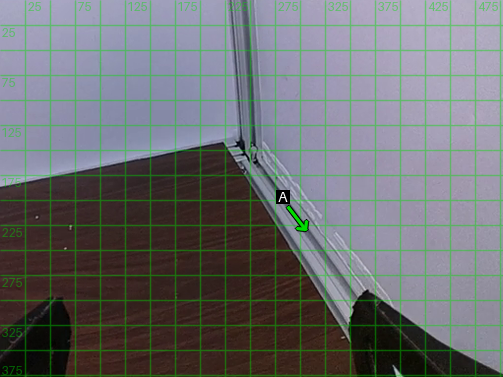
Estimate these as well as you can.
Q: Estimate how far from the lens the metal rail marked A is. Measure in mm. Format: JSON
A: {"result_mm": 317}
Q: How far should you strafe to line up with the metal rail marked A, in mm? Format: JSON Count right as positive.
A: {"right_mm": 98}
